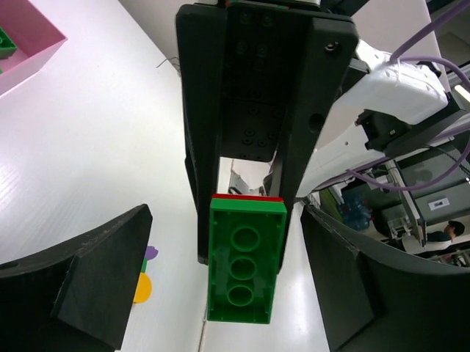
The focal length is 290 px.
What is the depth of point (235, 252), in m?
0.129
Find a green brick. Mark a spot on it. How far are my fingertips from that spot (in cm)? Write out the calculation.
Where the fingertips would meet: pixel (224, 212), depth ≈ 14.9 cm
Green brick: pixel (247, 227), depth ≈ 12.1 cm
Ahead = object depth − fingertip depth = 12.1 − 14.9 = -2.8 cm
Right of the fingertips ≈ 1.1 cm
Down from the fingertips ≈ 0.3 cm
Distance = √(ahead² + right² + down²) = √((-2.8)² + 1.1² + 0.3²) = 3.0 cm
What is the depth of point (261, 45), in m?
0.140
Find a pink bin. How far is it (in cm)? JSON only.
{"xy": [38, 39], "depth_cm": 38.0}
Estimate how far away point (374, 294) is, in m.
0.071
